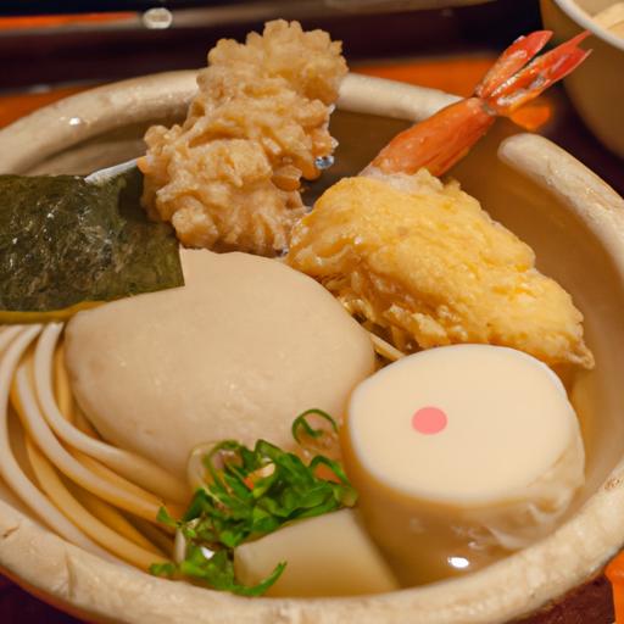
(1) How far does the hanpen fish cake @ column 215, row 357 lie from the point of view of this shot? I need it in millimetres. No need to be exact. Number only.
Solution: 338
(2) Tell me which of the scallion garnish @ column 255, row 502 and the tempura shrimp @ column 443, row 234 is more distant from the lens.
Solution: tempura shrimp
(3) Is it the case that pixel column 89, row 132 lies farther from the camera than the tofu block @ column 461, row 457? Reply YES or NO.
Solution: YES
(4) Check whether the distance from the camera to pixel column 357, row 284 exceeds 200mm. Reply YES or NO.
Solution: YES
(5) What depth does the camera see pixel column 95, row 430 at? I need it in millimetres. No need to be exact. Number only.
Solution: 341
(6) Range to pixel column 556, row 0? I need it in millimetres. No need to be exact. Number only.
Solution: 447
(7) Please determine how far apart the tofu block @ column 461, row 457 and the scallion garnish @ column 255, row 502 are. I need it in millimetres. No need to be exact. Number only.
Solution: 54
